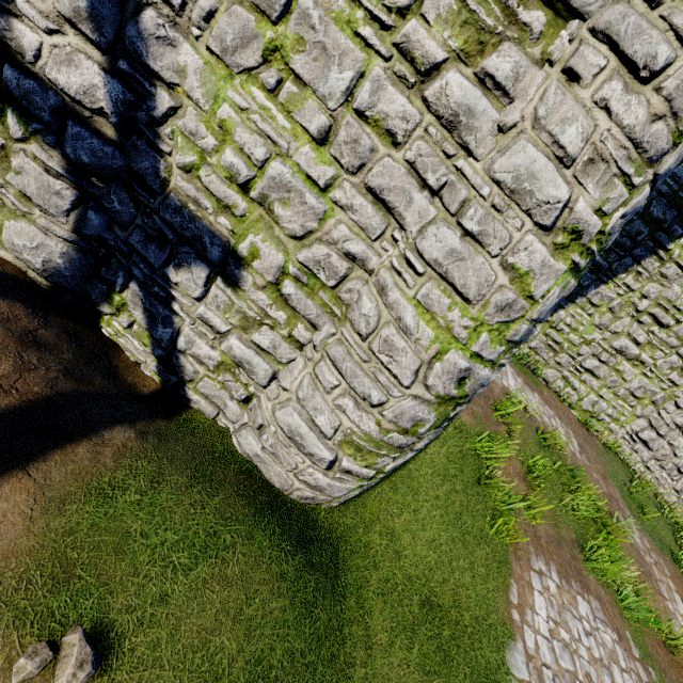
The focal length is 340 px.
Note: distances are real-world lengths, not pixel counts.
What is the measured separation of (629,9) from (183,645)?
5.28 meters

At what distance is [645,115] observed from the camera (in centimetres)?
233

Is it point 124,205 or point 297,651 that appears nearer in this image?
point 297,651

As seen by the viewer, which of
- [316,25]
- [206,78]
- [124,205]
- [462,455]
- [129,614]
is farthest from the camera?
[462,455]

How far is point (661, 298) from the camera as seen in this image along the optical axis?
1052 cm

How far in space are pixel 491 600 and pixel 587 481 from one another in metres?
5.01

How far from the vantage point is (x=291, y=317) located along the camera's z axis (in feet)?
11.6

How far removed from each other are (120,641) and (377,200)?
3802 mm

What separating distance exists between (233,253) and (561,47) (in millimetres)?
3084

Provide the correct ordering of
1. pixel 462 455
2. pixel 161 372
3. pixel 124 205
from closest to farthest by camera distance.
pixel 124 205
pixel 161 372
pixel 462 455

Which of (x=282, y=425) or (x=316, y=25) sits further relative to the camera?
(x=282, y=425)

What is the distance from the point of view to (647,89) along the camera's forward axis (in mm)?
2309

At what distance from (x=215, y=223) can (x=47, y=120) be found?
1718 mm

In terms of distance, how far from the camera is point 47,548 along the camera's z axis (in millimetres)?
2312

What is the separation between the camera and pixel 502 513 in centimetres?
579

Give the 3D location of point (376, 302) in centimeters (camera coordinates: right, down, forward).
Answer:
(32, -36, 312)

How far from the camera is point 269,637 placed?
9.34ft

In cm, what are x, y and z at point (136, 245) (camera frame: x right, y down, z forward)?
(-215, -100, 357)

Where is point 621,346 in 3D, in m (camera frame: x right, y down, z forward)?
(9.15, 0.16, 11.15)

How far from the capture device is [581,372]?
11.8 meters

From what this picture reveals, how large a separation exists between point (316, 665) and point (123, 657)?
1.69 meters

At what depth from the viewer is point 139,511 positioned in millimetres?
2789

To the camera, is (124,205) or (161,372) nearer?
(124,205)
